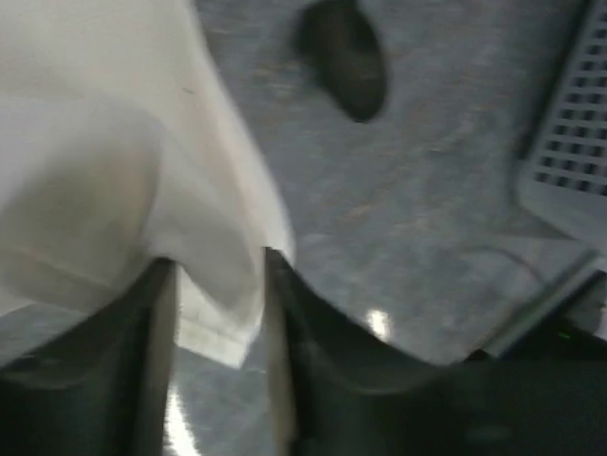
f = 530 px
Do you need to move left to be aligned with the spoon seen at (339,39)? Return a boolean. False
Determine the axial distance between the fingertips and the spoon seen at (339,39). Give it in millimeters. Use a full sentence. The forward offset of the spoon seen at (339,39) from the gripper's fingertips along the tool axis is 114 mm.
